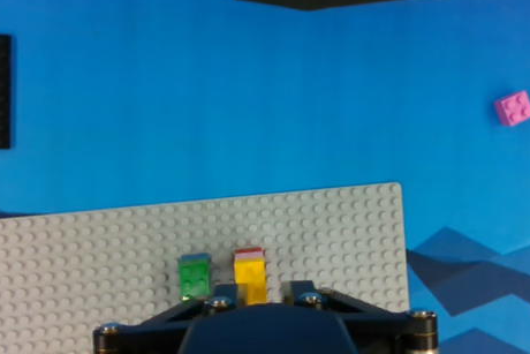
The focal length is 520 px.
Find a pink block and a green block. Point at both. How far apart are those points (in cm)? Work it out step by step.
Pink block: pixel (513, 106), depth ≈ 31.0 cm
Green block: pixel (192, 265), depth ≈ 29.2 cm
Difference in the image plane ≈ 20.8 cm
Depth difference = 31.0 - 29.2 = 1.8 cm
Straight-line distance = √(difference in the image plane² + depth difference²) = √(20.8² + 1.8²) = 20.9 cm
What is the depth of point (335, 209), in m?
0.313
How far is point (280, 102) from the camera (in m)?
0.308
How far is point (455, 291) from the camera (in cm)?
32.5
